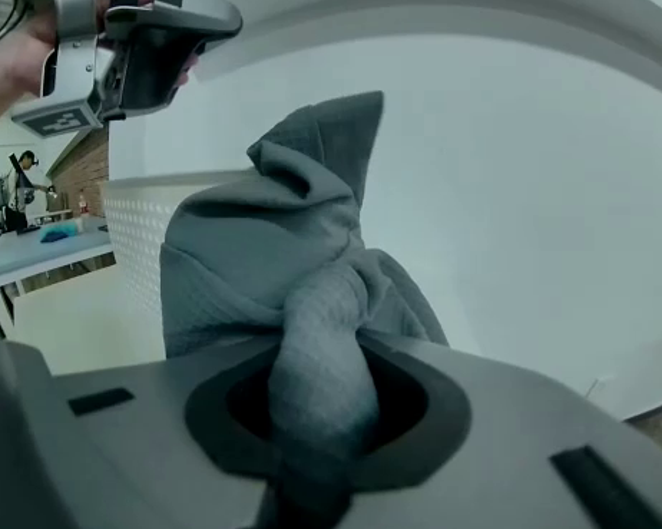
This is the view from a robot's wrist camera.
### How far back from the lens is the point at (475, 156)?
0.365 meters

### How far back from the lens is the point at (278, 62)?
0.419 meters

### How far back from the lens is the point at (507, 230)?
0.390 meters

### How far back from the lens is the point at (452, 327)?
0.508 meters

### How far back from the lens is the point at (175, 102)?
0.460 meters

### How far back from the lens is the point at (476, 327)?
0.486 meters

